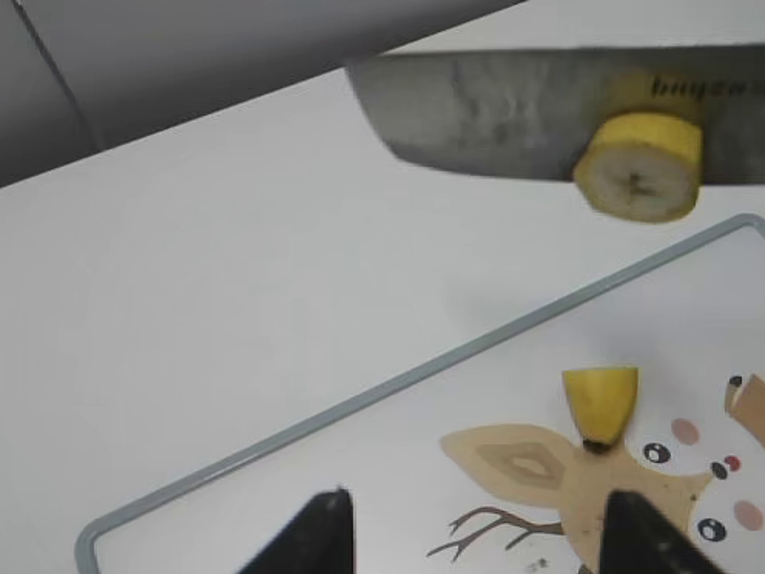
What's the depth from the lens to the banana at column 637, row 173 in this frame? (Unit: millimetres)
approx. 240 millimetres

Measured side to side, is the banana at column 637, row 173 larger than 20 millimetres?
yes

